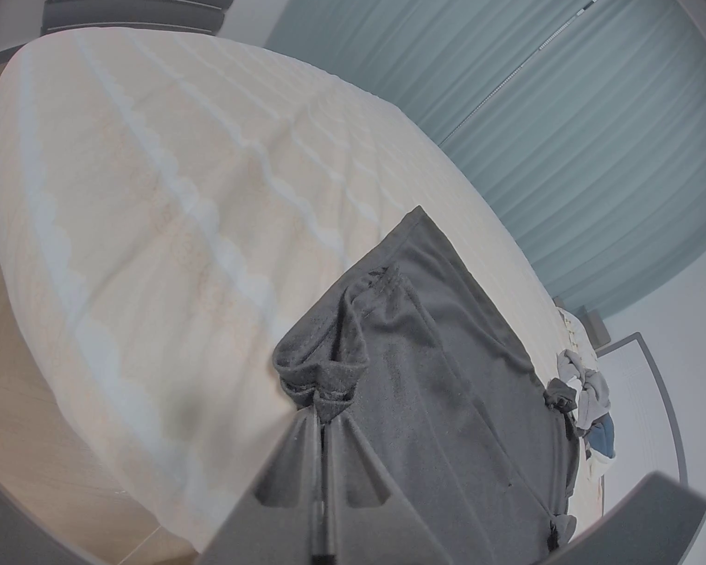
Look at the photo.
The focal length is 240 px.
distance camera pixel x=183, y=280 Around 9.4 cm.
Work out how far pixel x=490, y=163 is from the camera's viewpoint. 129.1 cm from the camera.
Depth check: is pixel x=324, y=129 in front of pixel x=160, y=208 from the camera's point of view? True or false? False
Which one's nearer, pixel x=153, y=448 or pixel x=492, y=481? Pixel x=153, y=448 is nearer.
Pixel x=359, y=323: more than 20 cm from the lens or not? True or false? False
